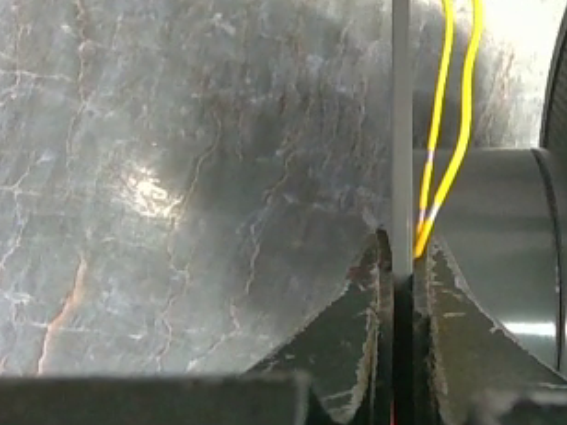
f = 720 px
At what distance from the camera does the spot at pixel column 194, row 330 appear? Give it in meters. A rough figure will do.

about 0.33 meters

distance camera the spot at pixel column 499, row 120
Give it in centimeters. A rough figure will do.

about 31 centimeters

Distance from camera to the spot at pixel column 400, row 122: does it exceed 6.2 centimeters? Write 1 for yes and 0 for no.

1

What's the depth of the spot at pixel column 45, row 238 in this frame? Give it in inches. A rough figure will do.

about 12 inches

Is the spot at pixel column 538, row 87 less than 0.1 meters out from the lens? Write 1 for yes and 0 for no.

0

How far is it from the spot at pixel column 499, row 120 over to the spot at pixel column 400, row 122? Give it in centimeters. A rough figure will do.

about 21 centimeters

